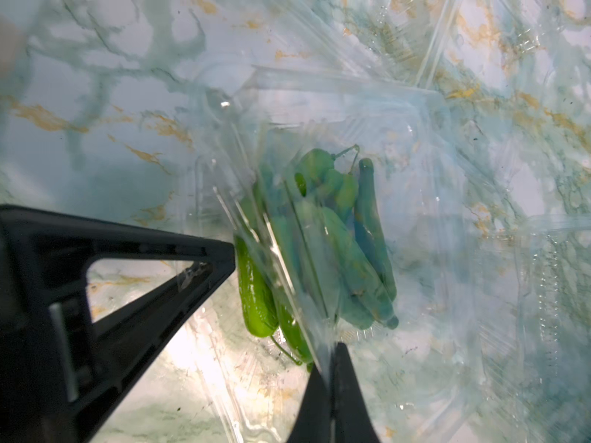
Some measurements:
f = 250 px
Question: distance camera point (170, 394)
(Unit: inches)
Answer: Approximately 6.9 inches

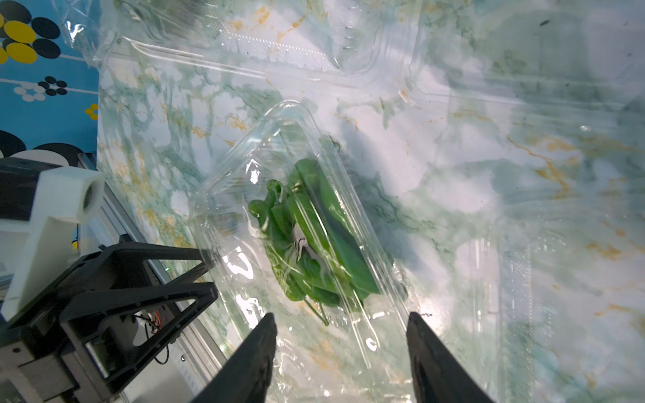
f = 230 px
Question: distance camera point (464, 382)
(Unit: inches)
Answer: Approximately 2.4 inches

